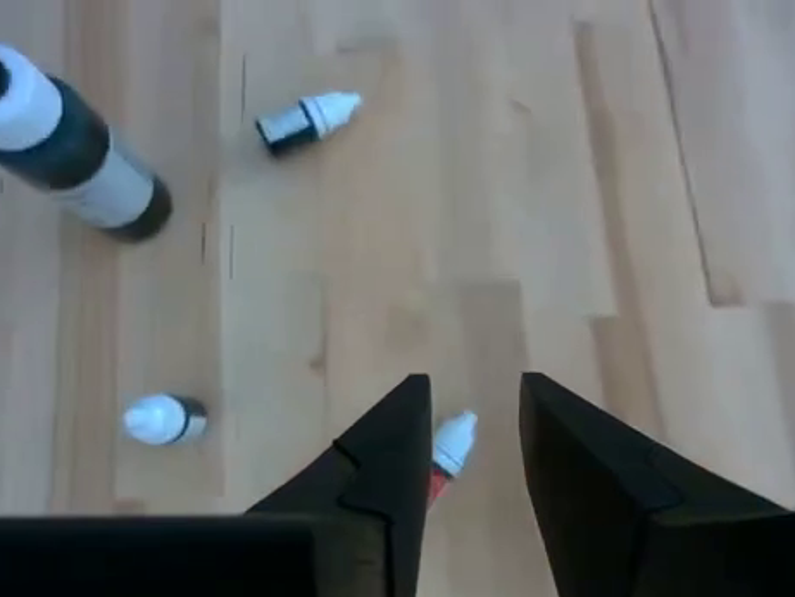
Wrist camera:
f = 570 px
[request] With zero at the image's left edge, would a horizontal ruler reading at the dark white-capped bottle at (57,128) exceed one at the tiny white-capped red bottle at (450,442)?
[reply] no
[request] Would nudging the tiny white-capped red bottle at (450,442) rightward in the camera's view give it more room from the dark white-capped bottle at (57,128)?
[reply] yes
